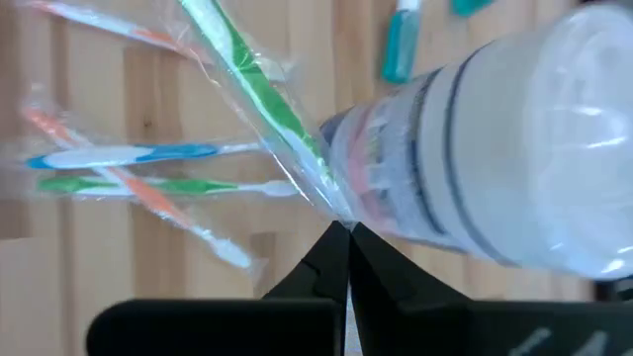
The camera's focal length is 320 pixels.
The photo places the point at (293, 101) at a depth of 292 mm.
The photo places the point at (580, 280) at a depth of 451 mm.
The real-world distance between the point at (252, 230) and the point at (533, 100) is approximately 224 mm.
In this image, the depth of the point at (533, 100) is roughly 102 mm.
